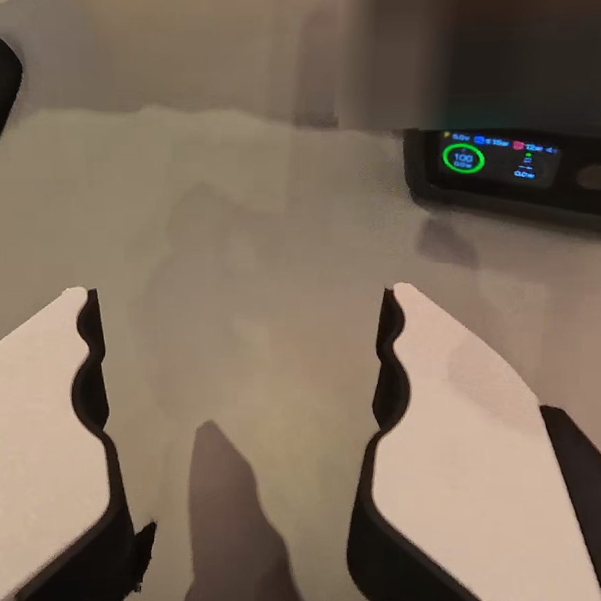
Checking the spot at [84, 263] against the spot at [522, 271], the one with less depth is the spot at [522, 271].
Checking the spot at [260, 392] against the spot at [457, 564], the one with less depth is the spot at [457, 564].
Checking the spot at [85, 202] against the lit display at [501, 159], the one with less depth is the lit display at [501, 159].
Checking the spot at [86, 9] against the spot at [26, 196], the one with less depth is the spot at [26, 196].
